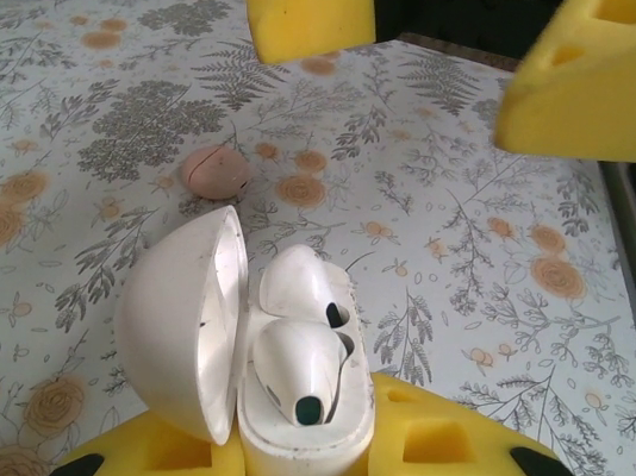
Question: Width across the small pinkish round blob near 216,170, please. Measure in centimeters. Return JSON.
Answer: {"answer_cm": 4.9}

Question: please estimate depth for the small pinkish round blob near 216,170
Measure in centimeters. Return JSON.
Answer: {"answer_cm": 34.1}

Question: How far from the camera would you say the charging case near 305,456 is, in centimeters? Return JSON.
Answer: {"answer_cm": 6.0}

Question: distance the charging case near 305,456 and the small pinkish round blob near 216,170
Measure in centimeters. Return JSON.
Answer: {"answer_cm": 29.7}

